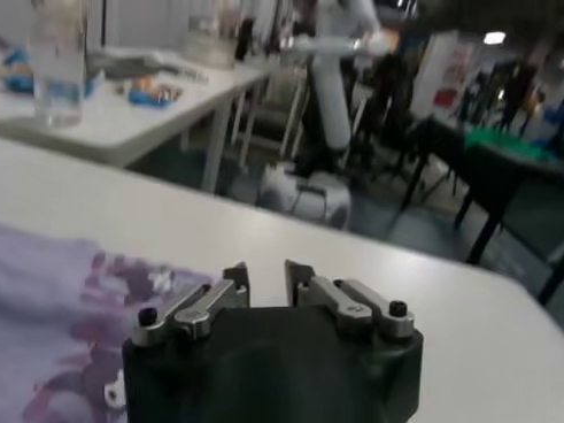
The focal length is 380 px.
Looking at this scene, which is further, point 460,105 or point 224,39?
point 460,105

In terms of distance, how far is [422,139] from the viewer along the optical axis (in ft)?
9.56

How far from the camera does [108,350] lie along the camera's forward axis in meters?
0.24

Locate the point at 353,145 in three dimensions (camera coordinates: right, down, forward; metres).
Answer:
(0.678, -0.632, 3.668)

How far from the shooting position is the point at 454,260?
2516 millimetres

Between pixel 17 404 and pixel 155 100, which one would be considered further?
pixel 155 100

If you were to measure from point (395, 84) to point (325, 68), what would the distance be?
186.9 centimetres

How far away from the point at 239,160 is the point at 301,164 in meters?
0.96

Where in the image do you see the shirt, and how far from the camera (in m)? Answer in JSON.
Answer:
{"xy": [7, 310], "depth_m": 0.243}

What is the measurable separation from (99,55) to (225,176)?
1.59m

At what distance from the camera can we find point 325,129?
214.9 cm

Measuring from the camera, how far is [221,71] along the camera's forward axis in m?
1.88

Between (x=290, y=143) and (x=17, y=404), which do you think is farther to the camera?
(x=290, y=143)

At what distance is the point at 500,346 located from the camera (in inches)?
14.50

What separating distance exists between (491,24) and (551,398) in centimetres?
717.5

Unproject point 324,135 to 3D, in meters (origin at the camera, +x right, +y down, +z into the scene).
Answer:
(0.240, -0.435, 2.180)

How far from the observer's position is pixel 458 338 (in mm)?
363

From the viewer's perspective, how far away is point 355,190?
3.33m
